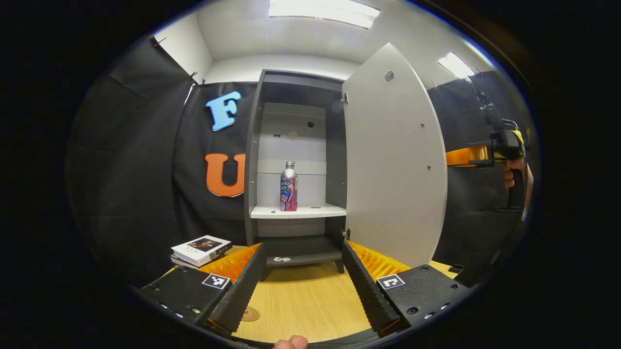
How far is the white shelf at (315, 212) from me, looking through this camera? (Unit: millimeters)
Approximately 495 millimeters.

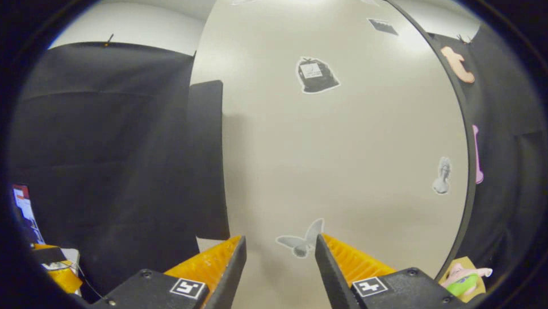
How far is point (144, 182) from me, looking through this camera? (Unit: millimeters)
Approximately 848 millimeters.

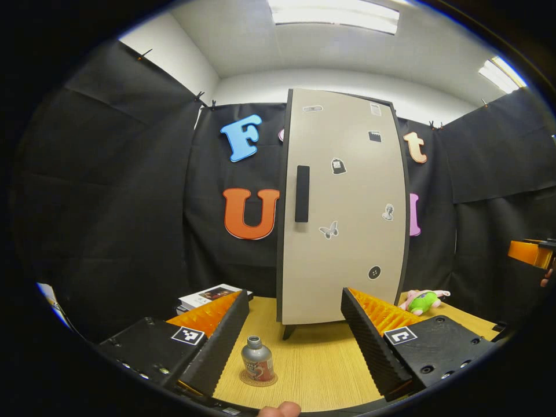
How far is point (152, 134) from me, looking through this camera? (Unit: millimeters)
Approximately 708 millimeters.

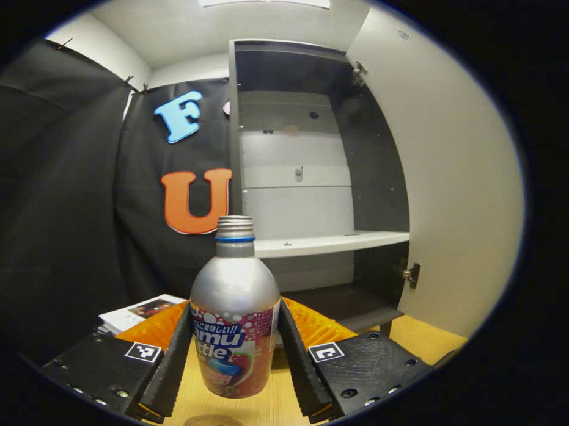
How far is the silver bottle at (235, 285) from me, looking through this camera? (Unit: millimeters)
Approximately 97 millimeters.

